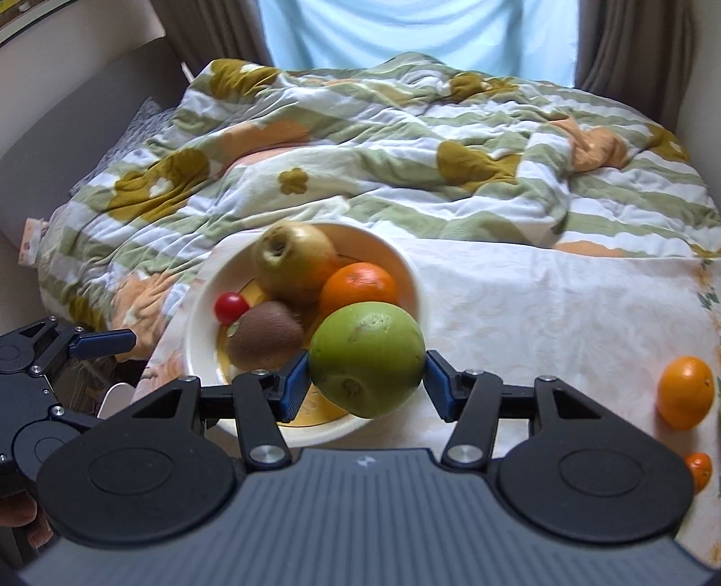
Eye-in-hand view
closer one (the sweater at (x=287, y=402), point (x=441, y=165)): not visible
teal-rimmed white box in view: no
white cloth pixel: (x=540, y=315)
